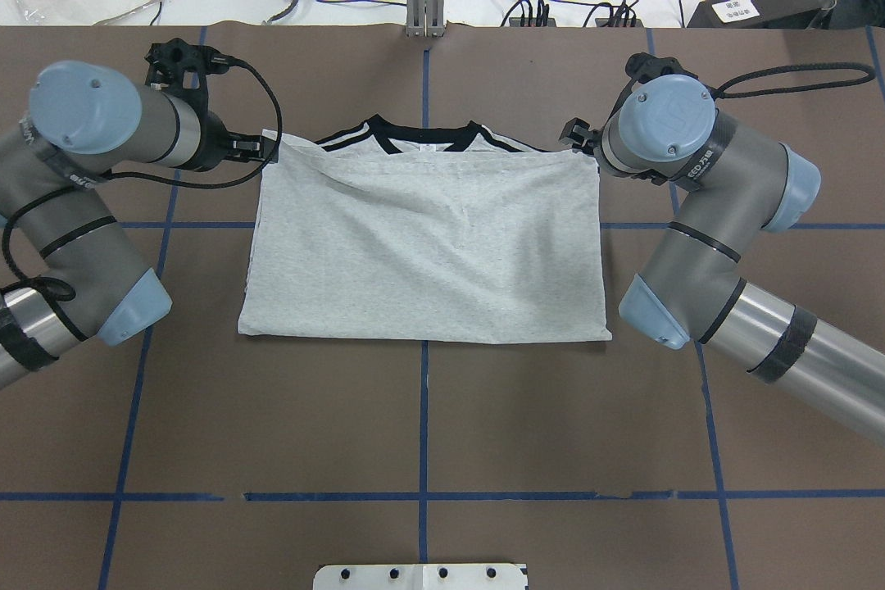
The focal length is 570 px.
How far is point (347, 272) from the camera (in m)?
0.862
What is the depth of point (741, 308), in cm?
53.5
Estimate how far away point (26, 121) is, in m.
0.512
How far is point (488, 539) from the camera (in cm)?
73.7
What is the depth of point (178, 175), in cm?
93.0
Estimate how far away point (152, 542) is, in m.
0.734
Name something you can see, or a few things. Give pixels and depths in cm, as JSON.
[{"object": "aluminium frame post", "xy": [424, 18], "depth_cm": 99.1}]
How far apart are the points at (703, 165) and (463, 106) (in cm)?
52.9
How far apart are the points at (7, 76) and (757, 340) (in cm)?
121.2
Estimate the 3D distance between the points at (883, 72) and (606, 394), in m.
0.799
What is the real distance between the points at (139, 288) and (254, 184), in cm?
40.6
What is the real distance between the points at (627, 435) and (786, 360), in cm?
30.5
